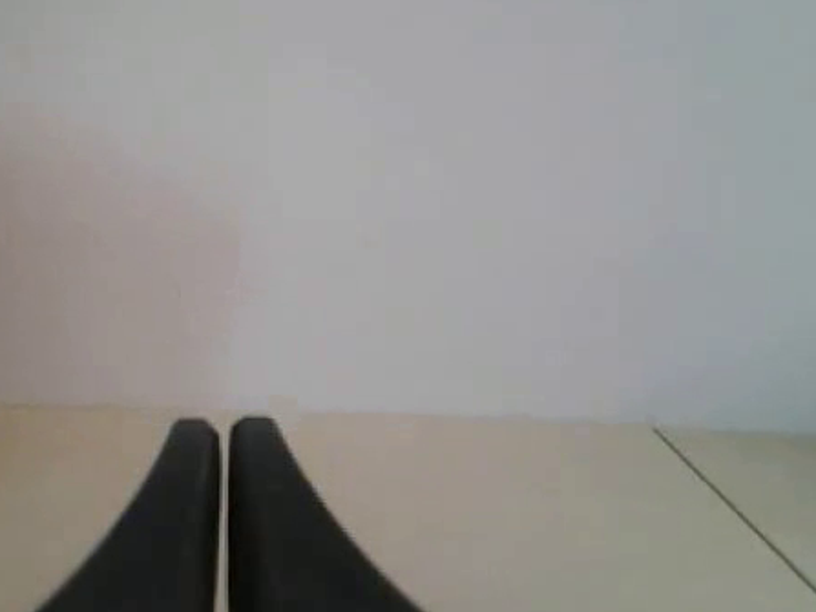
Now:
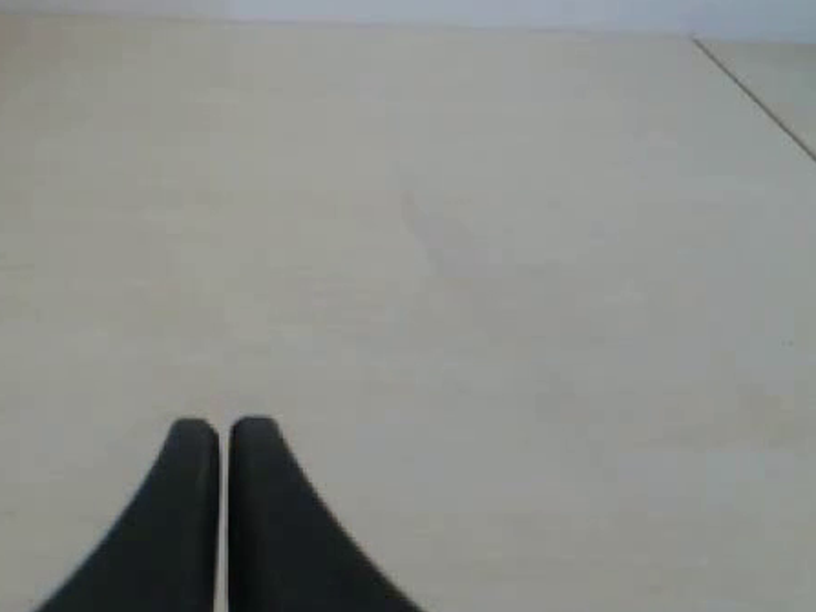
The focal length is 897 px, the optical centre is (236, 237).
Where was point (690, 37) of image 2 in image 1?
[652, 426]
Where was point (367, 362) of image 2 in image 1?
out of view
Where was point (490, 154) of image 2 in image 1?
[471, 556]
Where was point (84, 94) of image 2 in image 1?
[83, 493]
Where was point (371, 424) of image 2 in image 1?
out of view
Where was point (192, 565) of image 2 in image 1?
on the gripper
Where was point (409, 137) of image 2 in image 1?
[393, 538]
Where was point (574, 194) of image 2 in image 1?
[555, 603]
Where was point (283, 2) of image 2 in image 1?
[271, 395]
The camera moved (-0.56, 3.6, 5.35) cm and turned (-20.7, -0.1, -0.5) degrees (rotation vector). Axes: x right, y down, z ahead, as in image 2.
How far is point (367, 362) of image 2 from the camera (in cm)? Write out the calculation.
Match in image 1: out of view, so can't triangulate
Estimated depth ≈ 37.7 cm
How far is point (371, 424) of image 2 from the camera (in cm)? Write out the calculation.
Match in image 1: out of view, so can't triangulate
Estimated depth ≈ 35.0 cm
